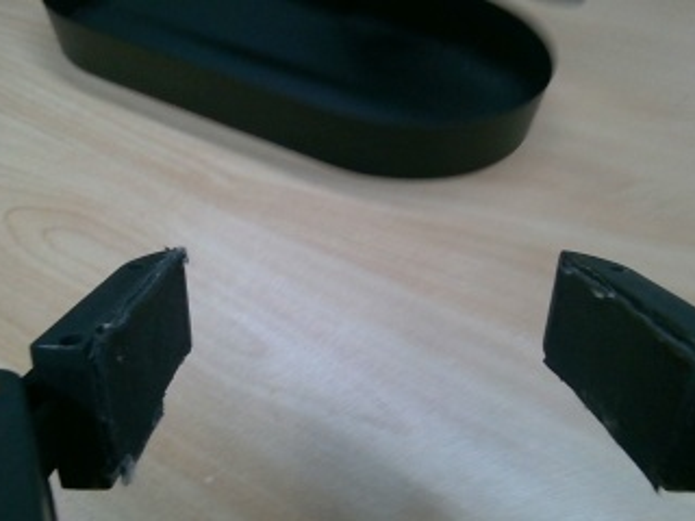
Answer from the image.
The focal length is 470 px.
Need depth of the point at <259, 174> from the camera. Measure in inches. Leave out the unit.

8.2

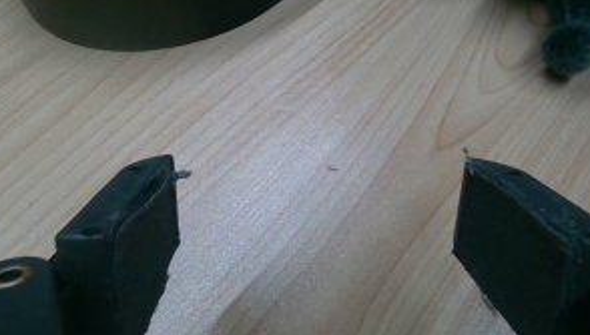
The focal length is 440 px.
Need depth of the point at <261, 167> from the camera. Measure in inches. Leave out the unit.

5.7

